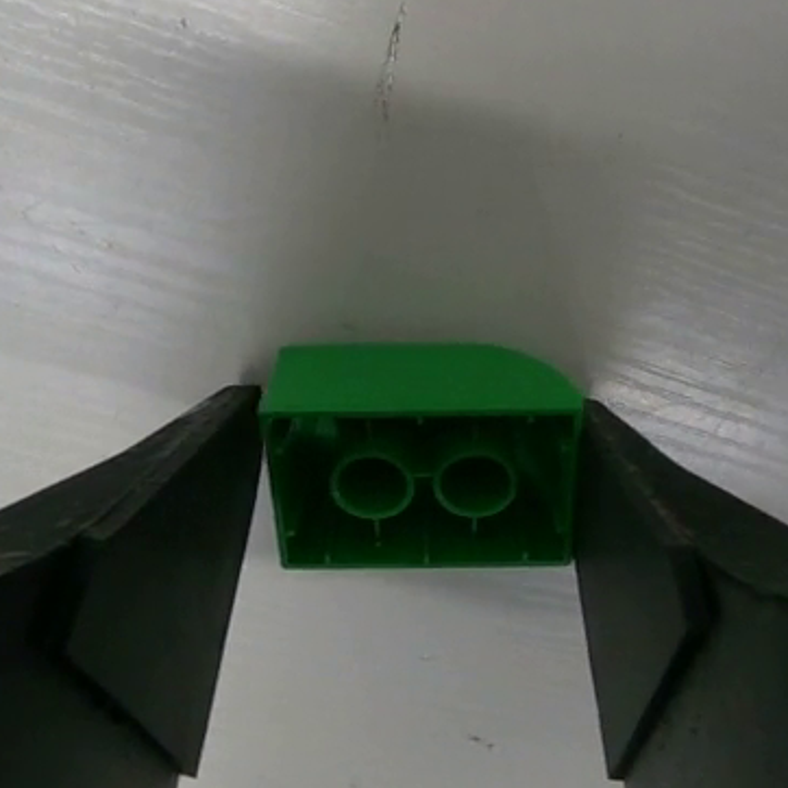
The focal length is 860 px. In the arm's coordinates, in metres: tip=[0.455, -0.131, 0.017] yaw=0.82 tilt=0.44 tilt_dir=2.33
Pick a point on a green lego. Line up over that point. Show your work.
Green lego: pixel (414, 453)
Spot straight below the gripper: (407, 410)
Offset right in the picture ≈ 0.002 m
Offset up in the picture ≈ 0.003 m
Picture right, in the arm's axes = (cos(yaw), sin(yaw)) = (cos(0.82), sin(0.82)) = (0.682, 0.731)
Picture up, in the arm's axes = (-sin(yaw), cos(yaw)) = (-0.731, 0.682)
Move = offset right * picture right + offset up * picture up = 0.002 * (0.682, 0.731) + 0.003 * (-0.731, 0.682) = (-0.001, 0.004) m
Goal = tip + move = (0.455, -0.131) + (-0.001, 0.004) = (0.454, -0.127) m
Length of the move = sqrt((-0.001)^2 + 0.004^2) = 0.004 m
Lined up already (within 0.02 m)? 0.004 < 0.02, so yes
